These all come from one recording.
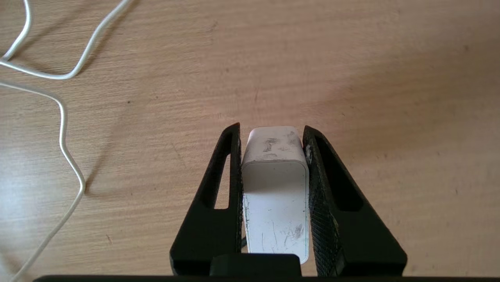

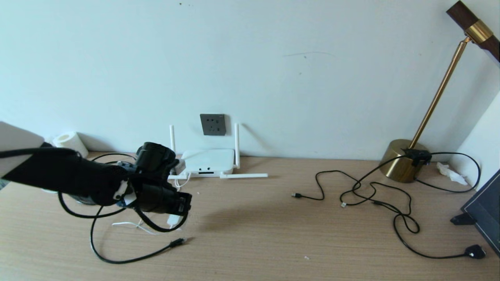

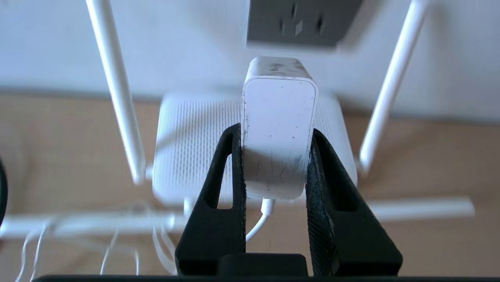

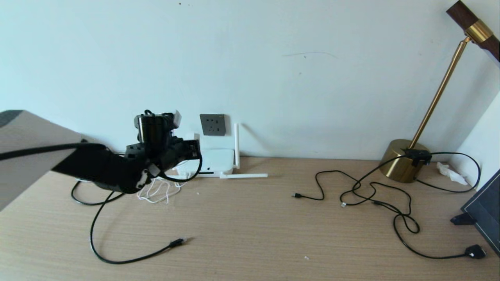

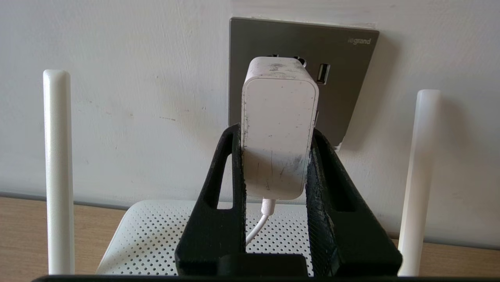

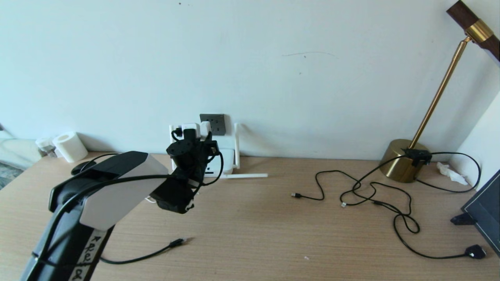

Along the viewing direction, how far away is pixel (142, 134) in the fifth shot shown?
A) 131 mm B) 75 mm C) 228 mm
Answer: C)
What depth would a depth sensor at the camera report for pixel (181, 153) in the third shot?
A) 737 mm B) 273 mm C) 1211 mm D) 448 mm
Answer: B)
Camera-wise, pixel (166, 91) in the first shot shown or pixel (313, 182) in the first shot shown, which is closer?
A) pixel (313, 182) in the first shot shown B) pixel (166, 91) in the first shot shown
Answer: A)
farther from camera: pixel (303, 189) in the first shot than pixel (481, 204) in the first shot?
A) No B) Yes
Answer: A)
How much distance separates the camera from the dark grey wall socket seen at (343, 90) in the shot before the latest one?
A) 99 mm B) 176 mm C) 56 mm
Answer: B)
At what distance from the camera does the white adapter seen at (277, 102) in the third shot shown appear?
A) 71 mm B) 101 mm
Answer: B)
